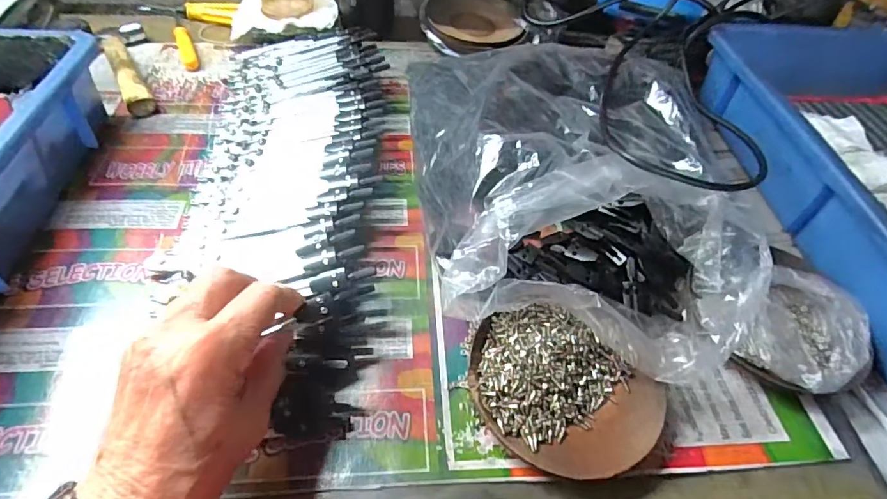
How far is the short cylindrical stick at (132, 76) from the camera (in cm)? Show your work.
Opposite edges: (103, 37), (148, 116)
Actual size ≈ 9.2 cm
Size in pixels = sqrt((148 - 103)^2 + (116 - 37)^2) = 91 px
Focal length ≈ 480 px
Distance = focal length * actual size / size in pixels = 480 * 9.2 / 91 = 48.5 cm
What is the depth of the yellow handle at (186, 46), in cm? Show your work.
Opposite edges: (179, 26), (193, 71)
Actual size ≈ 5.1 cm
Size in pixels = sqrt((193 - 179)^2 + (71 - 26)^2) = 47 px
Distance = focal length * actual size / size in pixels = 480 * 5.1 / 47 = 52.1 cm
